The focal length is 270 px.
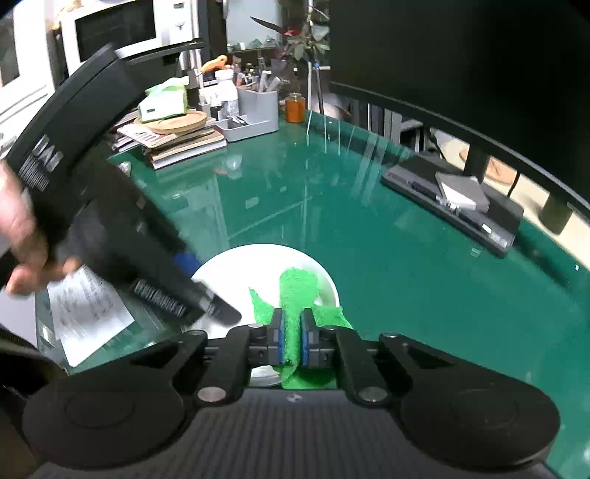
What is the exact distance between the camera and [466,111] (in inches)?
10.31

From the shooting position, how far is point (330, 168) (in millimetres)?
421

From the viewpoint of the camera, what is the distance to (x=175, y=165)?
1.443ft

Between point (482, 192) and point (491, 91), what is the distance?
166 millimetres

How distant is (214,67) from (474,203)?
59.2 centimetres

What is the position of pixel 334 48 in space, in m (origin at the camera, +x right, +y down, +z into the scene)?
(0.067, -0.334, 0.358)

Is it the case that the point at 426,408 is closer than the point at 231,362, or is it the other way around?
the point at 426,408

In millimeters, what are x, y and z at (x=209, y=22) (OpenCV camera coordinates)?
(-320, -870, 735)

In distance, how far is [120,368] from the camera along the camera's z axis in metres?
0.058

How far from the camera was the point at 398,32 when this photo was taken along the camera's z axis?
26.4 cm

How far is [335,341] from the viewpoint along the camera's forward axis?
0.306 ft

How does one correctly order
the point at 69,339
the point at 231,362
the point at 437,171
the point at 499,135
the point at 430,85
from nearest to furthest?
the point at 231,362 → the point at 69,339 → the point at 499,135 → the point at 430,85 → the point at 437,171

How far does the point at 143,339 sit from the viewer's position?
211 mm

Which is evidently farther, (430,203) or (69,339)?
(430,203)

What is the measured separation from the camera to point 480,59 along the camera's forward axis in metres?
0.204

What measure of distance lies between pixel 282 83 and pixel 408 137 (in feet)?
4.040

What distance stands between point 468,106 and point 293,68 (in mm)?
471

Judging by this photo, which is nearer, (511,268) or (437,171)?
(511,268)

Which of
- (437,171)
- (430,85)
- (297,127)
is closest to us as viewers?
(430,85)

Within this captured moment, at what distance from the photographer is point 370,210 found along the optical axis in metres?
0.342

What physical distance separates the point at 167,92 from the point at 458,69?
49.8cm

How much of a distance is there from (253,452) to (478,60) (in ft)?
1.254

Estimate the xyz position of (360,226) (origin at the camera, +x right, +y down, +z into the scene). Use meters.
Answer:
(0.080, -0.030, 0.320)
